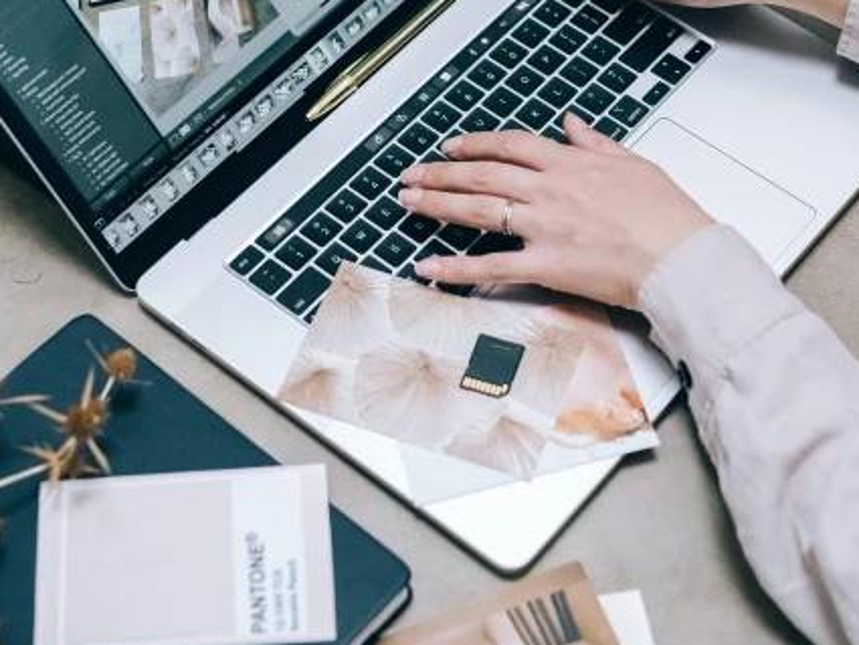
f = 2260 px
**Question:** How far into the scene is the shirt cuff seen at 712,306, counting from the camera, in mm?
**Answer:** Its depth is about 1019 millimeters.

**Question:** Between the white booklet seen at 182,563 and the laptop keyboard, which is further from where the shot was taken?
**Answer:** The laptop keyboard is deeper.

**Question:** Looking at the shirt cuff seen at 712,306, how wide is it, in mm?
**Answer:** I'd say 88 millimeters.

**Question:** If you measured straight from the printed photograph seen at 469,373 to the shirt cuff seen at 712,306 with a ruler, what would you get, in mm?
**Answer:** Looks like 114 millimeters.

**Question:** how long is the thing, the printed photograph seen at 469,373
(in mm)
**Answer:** Somewhere around 158 millimeters.

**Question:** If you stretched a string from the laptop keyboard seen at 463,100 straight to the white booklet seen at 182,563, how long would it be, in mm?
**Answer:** ~277 millimeters

